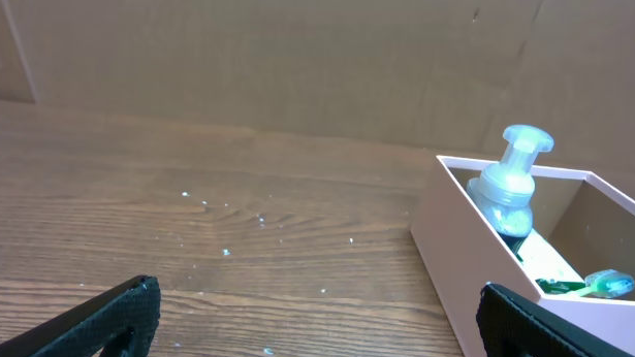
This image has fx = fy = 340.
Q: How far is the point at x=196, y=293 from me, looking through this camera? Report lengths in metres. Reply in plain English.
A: By my estimate, the point at x=196, y=293 is 0.29 metres from the camera.
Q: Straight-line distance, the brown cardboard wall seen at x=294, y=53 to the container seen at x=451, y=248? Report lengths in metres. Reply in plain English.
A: The distance from the brown cardboard wall seen at x=294, y=53 to the container seen at x=451, y=248 is 0.39 metres.
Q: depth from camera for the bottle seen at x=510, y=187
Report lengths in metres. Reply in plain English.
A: The depth of the bottle seen at x=510, y=187 is 0.27 metres.
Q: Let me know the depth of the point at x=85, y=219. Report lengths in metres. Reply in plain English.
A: The camera sees the point at x=85, y=219 at a depth of 0.35 metres.
